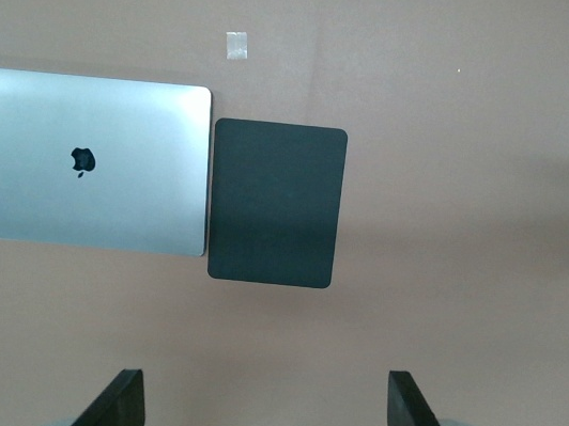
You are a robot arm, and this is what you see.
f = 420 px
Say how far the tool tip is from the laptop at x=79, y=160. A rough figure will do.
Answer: 45 cm.
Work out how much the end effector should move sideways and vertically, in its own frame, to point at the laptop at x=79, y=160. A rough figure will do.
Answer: 25 cm to the left and 11 cm up.
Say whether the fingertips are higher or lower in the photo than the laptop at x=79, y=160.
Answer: Lower.
